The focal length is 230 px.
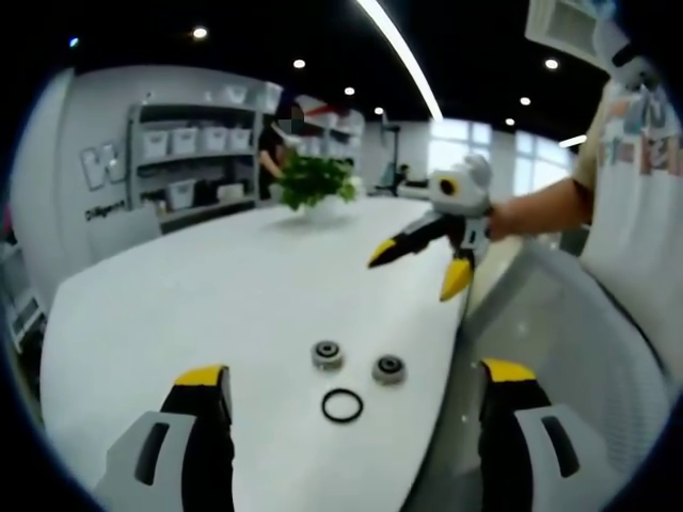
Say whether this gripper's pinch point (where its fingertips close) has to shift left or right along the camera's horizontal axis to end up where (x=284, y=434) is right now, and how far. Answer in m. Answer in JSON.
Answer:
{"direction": "left", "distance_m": 0.072}

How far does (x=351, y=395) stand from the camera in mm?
233

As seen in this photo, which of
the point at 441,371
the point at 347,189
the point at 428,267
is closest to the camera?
the point at 441,371

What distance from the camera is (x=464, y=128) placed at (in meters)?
3.872

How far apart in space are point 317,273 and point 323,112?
11.826ft

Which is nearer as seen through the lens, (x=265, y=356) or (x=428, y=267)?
(x=265, y=356)

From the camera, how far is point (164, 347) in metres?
0.256

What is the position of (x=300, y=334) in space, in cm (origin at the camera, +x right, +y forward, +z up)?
(-7.7, 33.1, -11.1)

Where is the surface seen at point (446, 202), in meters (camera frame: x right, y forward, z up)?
(0.125, 0.270, 0.078)

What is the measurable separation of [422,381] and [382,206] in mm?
1328

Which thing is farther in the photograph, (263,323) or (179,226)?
(179,226)

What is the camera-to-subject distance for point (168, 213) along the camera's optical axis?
160.1 centimetres

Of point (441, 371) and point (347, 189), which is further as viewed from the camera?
point (347, 189)

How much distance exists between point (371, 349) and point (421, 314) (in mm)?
128

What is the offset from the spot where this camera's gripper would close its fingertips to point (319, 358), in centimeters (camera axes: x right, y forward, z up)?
(-4.2, 14.8, -6.2)

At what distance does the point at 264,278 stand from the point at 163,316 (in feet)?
0.807

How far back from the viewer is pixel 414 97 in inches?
156.18

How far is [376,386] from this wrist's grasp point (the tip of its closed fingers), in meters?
0.162

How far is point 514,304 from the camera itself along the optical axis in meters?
0.254

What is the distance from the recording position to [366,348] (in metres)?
0.309

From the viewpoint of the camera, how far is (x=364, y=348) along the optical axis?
309 mm

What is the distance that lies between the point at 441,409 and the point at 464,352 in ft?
0.409

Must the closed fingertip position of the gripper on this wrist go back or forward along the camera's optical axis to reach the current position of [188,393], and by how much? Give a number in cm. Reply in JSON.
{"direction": "back", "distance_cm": 5.2}

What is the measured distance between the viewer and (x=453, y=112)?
385.9 cm

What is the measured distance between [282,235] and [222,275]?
340mm

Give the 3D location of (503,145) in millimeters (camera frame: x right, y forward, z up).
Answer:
(3274, 3588, 2502)

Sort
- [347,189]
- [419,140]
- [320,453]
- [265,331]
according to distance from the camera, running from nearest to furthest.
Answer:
[320,453] → [265,331] → [347,189] → [419,140]
